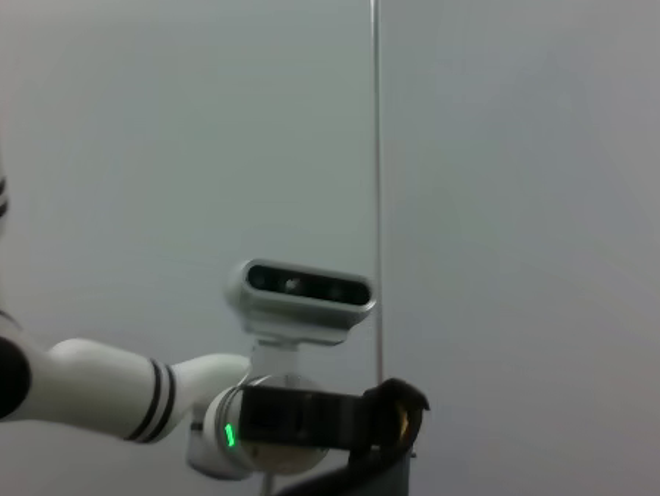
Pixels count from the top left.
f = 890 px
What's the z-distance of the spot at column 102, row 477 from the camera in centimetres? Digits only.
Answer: 73.2
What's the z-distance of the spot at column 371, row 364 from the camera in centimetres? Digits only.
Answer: 79.3
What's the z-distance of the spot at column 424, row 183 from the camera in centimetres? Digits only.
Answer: 83.2
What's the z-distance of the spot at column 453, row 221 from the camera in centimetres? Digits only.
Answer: 82.8
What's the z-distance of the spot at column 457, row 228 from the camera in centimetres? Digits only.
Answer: 82.7
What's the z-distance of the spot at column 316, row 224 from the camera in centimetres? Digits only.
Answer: 80.9
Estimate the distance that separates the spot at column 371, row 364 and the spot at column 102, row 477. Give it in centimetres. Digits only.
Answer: 24.4
